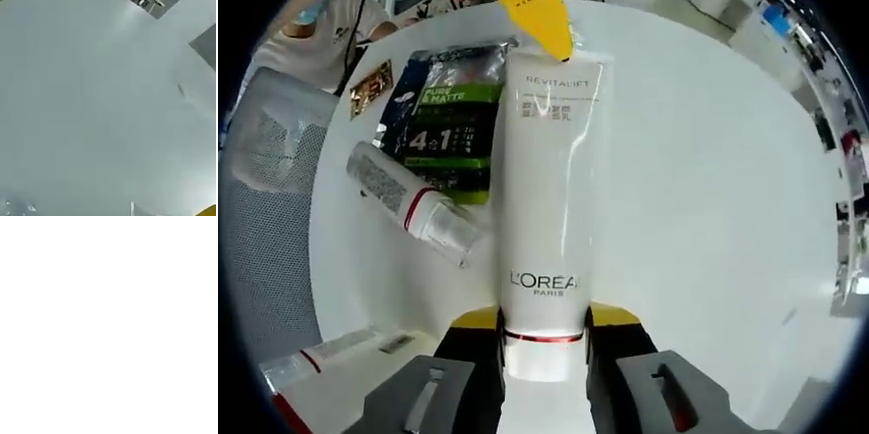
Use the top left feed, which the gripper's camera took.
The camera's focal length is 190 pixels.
In this picture, how far from the camera is the spot at (99, 53)? Reply in plain English. Answer: The spot at (99, 53) is at a depth of 31.0 cm.
I need the actual distance from the spot at (59, 115) to the spot at (56, 203), not the on-screen one. Reply in plain English. Answer: The estimated distance from the spot at (56, 203) to the spot at (59, 115) is 9.0 cm.
Find how much deeper the spot at (145, 162) is than the spot at (59, 115) in this image. Reply in plain English. Answer: Along the optical axis, the spot at (145, 162) is offset behind the spot at (59, 115) by 2.9 cm.
What's the depth to the spot at (195, 64)? Reply in plain English. Answer: The distance from the camera to the spot at (195, 64) is 74.7 cm.
Could you tell me how far apart the spot at (145, 162) and the spot at (195, 64) really are? Reply in plain English. Answer: Going straight from the spot at (145, 162) to the spot at (195, 64) covers 68.1 cm.
Tell me the distance from the viewpoint to the spot at (56, 203). Reply in plain English. Answer: The spot at (56, 203) sits 13.4 cm from the camera.
Say whether the spot at (30, 83) is located less than 10 cm from the camera that shot this. Yes or no? Answer: No.
